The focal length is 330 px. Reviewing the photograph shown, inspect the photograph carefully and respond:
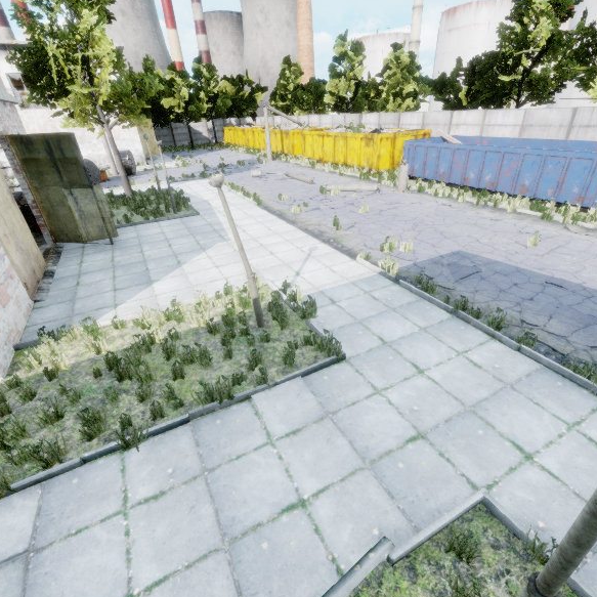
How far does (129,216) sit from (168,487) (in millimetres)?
15946

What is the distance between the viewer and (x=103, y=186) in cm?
2528

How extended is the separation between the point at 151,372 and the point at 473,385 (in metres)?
5.73

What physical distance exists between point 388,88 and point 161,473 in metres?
36.8

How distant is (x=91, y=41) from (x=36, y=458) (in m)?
21.7

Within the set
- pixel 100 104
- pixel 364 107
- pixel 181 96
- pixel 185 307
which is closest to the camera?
pixel 185 307

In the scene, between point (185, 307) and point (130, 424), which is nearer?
point (130, 424)

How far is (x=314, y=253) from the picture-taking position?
37.2 feet

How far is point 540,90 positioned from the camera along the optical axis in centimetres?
2253

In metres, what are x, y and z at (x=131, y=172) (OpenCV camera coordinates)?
(-14.31, -10.80, 28.87)

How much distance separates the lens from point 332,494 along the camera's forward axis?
13.5 feet

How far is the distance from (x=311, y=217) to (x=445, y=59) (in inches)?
2350

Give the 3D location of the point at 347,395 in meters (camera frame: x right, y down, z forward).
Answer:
(0.85, 1.67, 5.55)

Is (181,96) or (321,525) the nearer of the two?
(321,525)

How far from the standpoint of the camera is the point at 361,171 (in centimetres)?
2379

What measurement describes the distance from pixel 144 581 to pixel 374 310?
6.27m

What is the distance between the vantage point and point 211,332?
24.1 ft

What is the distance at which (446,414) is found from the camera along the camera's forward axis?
509 cm

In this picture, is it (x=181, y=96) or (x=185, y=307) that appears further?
(x=181, y=96)

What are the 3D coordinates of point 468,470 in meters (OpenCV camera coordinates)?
(2.28, 2.30, 4.26)

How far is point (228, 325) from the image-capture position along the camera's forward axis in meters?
7.01

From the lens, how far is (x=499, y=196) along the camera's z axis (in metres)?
16.2

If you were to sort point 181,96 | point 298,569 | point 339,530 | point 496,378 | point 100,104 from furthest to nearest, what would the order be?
point 181,96 > point 100,104 > point 496,378 > point 339,530 > point 298,569
